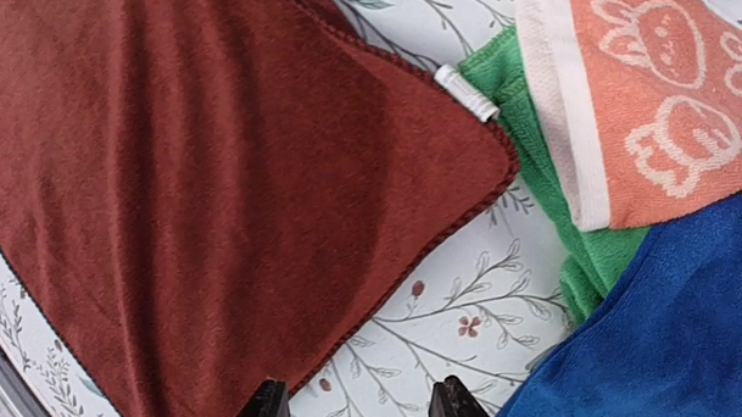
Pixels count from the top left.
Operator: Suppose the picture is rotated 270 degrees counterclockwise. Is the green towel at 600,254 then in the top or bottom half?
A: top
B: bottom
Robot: B
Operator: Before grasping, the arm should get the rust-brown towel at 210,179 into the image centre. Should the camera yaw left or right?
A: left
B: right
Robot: A
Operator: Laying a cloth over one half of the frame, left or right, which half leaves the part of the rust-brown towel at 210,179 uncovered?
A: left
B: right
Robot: B
